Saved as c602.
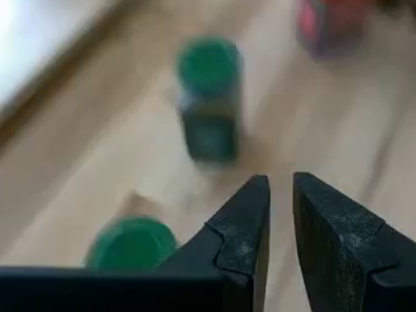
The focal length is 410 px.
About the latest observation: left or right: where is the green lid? Left.
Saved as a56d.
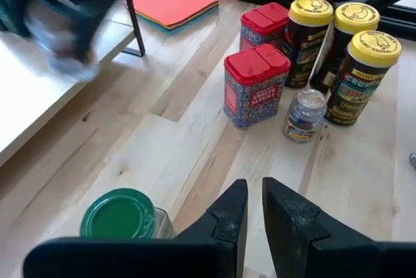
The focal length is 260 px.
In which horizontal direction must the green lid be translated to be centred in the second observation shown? Right.
